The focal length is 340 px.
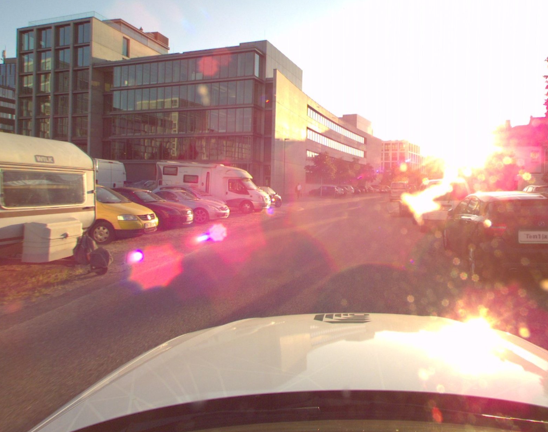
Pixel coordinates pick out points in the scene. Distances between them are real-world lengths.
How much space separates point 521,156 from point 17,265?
37.7m

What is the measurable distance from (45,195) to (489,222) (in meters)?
8.09

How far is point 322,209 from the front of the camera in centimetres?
2352

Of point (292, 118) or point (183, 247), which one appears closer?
point (183, 247)

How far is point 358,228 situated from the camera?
12.6 meters

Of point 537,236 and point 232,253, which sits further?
point 232,253

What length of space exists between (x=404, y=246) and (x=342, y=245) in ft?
5.28

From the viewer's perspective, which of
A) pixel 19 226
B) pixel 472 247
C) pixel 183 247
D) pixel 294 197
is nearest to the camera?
pixel 472 247

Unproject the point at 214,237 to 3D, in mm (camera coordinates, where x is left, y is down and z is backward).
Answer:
(1710, 635, -11152)

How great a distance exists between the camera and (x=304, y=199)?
36947 millimetres

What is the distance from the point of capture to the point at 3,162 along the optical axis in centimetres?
599

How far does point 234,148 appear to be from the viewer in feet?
142

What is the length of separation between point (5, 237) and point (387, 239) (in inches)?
322

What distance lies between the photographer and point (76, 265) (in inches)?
262

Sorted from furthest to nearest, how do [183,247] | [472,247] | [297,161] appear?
[297,161], [183,247], [472,247]

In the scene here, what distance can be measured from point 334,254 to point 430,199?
4681 millimetres

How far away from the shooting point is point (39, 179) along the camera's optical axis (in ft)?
21.4

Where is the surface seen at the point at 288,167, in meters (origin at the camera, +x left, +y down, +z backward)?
(-2.28, -6.37, -45.14)

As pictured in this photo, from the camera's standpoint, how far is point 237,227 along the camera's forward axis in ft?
45.7

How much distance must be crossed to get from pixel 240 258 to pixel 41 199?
389cm

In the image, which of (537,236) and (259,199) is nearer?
(537,236)

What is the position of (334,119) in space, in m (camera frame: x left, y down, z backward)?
(-11.94, -18.40, -63.35)

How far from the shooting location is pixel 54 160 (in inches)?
267
